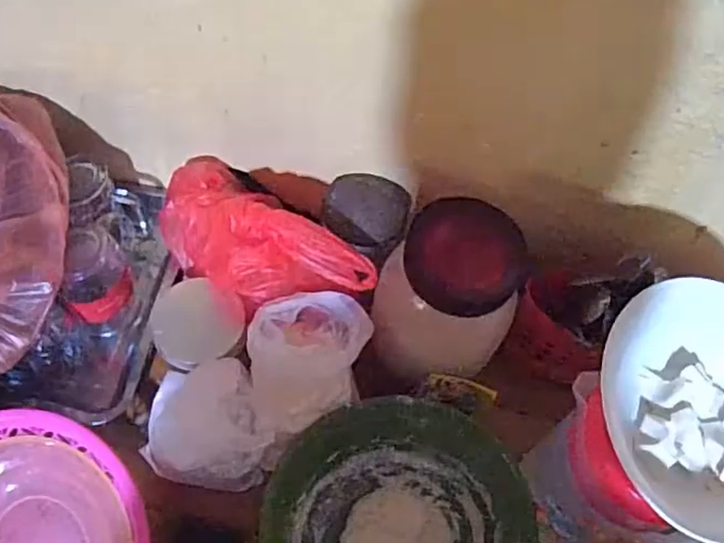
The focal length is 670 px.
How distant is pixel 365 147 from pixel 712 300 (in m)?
0.351

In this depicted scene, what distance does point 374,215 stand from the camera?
0.635 meters

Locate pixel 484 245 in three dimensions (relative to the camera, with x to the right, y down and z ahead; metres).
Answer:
(0.101, -0.023, 0.555)

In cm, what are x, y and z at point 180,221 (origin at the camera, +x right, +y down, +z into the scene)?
(-17.4, -5.2, 63.3)

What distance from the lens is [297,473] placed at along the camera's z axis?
0.590 m

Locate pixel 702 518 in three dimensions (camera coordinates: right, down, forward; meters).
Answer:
(0.230, 0.155, 0.385)

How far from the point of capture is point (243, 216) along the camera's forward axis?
0.587m

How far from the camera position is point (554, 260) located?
648 mm

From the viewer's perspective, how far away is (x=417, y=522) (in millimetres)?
610

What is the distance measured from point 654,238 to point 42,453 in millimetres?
638

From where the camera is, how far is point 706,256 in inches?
25.66

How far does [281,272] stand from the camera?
0.577m

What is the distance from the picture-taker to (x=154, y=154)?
0.704 m

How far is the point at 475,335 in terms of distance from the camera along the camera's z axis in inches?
23.97
